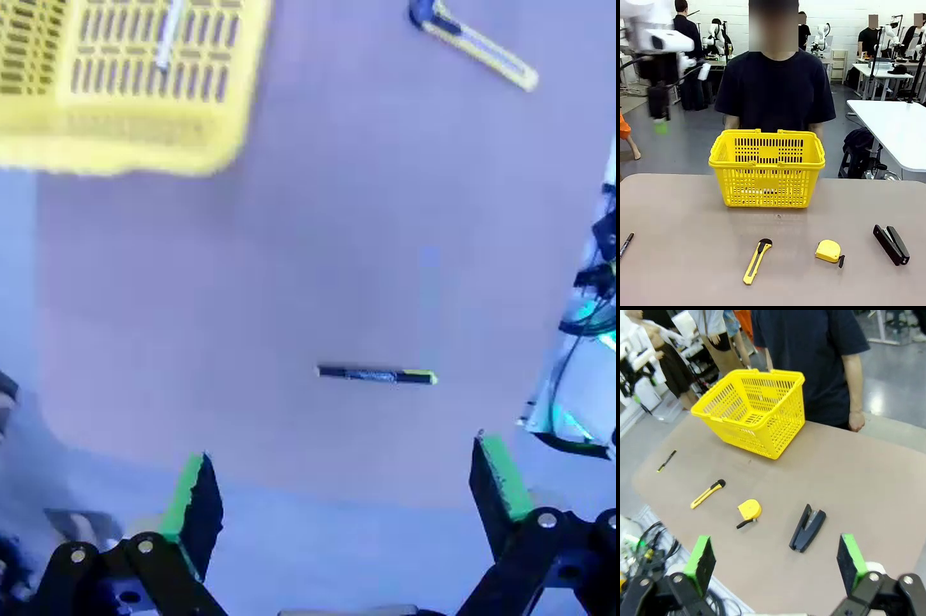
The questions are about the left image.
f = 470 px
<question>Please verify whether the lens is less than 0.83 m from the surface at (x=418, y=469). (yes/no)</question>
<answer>Yes.</answer>
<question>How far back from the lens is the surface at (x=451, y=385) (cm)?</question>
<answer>50.8 cm.</answer>
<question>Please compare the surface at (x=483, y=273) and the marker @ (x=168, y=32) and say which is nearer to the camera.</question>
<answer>Should be the marker @ (x=168, y=32).</answer>
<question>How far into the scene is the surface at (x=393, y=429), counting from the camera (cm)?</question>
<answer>I'd say 52.9 cm.</answer>
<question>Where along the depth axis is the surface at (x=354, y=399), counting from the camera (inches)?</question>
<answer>Around 20.2 in.</answer>
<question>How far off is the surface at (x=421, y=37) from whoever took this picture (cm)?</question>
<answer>Close to 37.8 cm.</answer>
